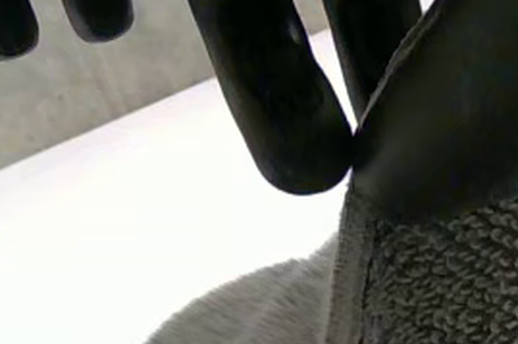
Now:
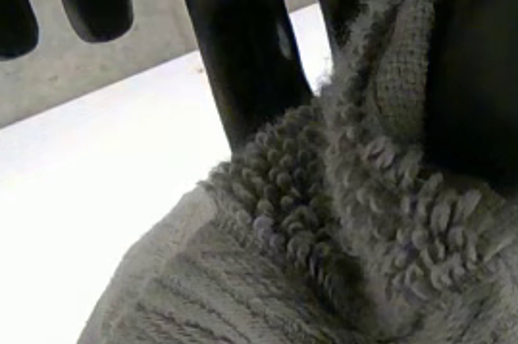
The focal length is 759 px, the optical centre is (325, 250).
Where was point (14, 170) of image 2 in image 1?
out of view
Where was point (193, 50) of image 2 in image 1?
[119, 117]
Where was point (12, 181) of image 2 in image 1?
out of view
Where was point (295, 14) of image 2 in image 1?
hidden
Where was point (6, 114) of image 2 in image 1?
out of view
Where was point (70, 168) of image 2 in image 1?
out of view
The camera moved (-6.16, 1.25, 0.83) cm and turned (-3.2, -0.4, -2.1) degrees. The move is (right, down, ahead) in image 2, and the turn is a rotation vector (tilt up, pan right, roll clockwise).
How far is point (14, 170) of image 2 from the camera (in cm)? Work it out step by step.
Same point in image 1: out of view, so can't triangulate
Depth ≈ 56.4 cm
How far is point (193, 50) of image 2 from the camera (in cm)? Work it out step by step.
Same point in image 1: (119, 117)
Lens distortion: small
With the camera's turn undone = (119, 117) rotated by (3.2, 0.4, 2.1) degrees = (128, 66)
Parallax in x = 128 − 193 = -65 px
Pixels from centre = 128 − 325 = -197 px
Depth = (focal length × move right − pixels from centre × move ahead) ÷ parallax = (759 × (-6.16) − (-197) × 0.83) ÷ (-65) = (-4675.44 − (-163.51)) ÷ (-65) = -4511.93 ÷ (-65) = 69.4 cm
